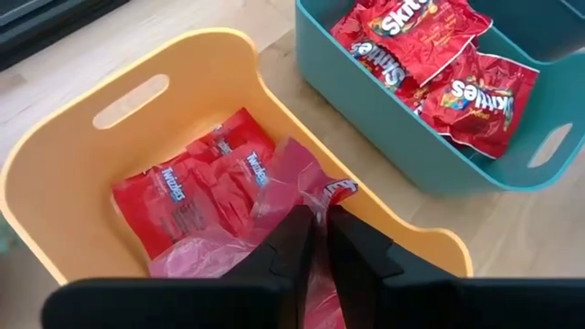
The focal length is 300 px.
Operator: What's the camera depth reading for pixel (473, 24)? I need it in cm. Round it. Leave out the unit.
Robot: 21
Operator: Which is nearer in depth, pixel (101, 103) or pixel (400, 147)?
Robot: pixel (101, 103)
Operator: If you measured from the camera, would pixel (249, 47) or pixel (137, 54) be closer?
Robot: pixel (249, 47)
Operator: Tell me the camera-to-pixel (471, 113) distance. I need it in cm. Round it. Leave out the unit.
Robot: 21
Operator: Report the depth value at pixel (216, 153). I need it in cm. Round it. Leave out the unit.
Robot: 21
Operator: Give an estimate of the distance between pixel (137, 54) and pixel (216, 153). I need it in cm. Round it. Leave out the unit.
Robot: 12
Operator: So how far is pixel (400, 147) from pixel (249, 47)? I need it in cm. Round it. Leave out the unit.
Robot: 12
